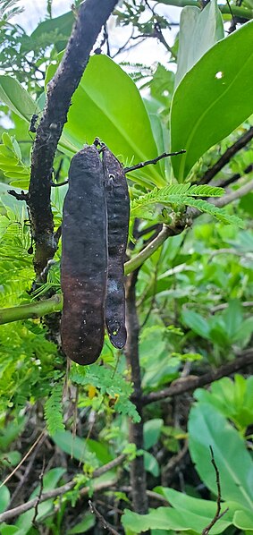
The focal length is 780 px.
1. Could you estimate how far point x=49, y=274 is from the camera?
Approx. 57.4 cm.
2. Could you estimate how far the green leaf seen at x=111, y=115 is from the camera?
Approx. 66.9 cm.
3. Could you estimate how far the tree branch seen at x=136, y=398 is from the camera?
Approx. 88.0 cm.
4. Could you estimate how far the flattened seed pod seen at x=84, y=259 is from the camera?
Approx. 49.4 cm.
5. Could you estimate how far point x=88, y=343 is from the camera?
Approx. 49.8 cm.
